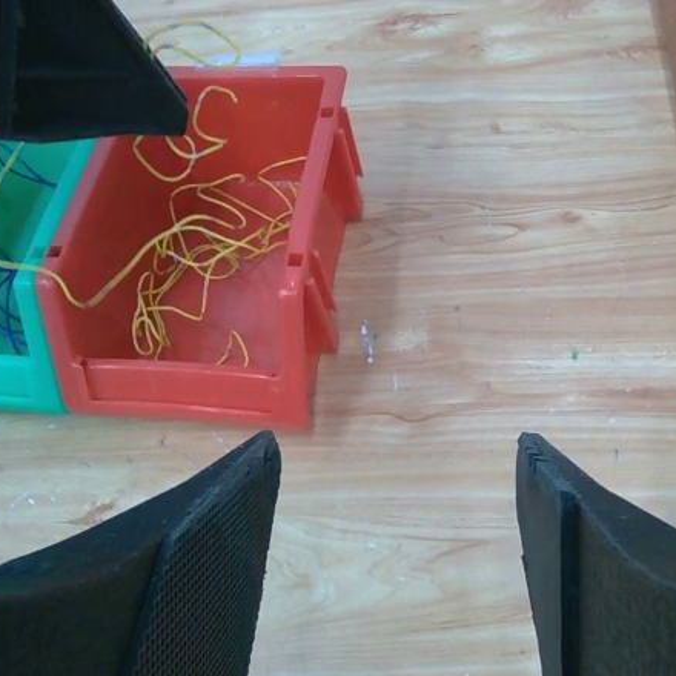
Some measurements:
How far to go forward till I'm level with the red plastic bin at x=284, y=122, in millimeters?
254 mm
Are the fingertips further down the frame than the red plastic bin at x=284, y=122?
Yes
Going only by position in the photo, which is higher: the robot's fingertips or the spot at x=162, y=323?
The spot at x=162, y=323
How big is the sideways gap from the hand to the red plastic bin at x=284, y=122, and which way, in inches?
Left: 2.8 in
